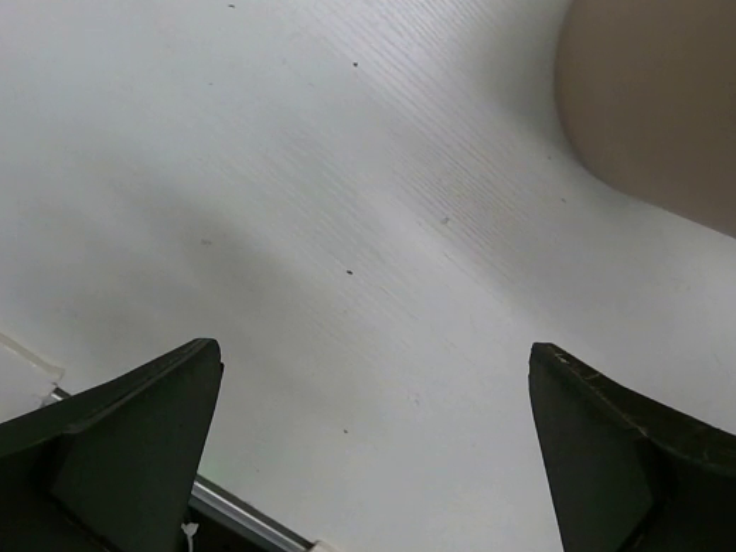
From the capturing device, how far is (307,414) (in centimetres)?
37.0

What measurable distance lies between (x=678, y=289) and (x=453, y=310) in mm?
154

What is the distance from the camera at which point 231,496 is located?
383mm

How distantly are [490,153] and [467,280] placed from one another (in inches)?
3.12

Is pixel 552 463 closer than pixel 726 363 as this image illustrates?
Yes

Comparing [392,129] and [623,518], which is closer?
[623,518]

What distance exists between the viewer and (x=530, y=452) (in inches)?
15.35

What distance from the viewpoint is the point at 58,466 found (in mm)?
81

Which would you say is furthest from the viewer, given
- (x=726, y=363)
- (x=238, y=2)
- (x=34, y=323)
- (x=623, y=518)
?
(x=726, y=363)

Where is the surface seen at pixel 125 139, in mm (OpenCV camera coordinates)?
(-135, -76, 315)

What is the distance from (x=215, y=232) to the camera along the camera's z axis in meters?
0.332

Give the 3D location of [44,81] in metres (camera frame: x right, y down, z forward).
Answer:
(-0.173, -0.104, 0.305)

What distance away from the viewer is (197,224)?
0.330 meters

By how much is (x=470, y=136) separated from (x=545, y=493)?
0.264 m

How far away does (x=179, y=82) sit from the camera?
30.8 cm

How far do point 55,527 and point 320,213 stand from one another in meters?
0.264

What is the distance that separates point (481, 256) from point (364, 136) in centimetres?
10.3

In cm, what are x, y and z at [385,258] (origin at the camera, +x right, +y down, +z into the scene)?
(1.1, -1.1, 34.3)

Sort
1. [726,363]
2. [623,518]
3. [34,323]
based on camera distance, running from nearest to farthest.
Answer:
[623,518]
[34,323]
[726,363]

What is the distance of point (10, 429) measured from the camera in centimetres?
8.8

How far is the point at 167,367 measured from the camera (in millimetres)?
121

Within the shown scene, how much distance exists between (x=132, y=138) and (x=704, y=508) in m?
0.322
